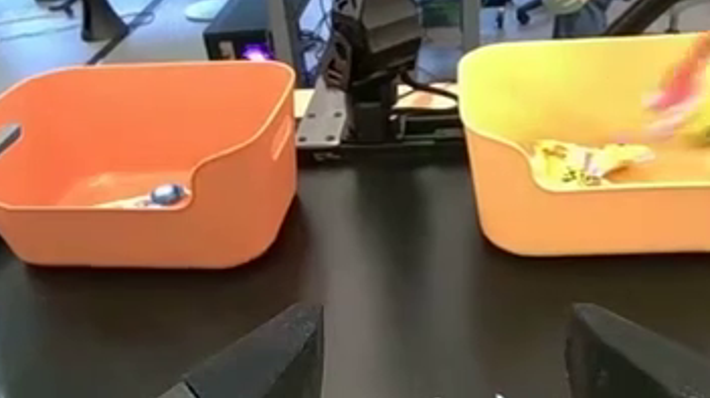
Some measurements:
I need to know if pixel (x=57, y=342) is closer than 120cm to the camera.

yes

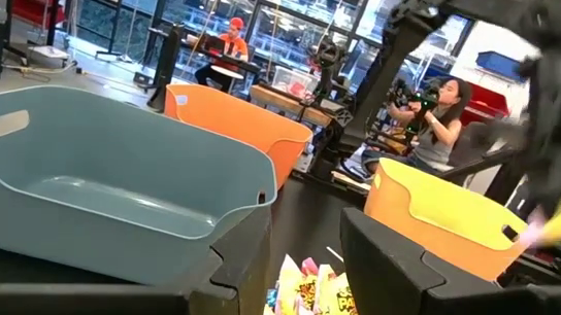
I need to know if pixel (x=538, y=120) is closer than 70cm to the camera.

yes

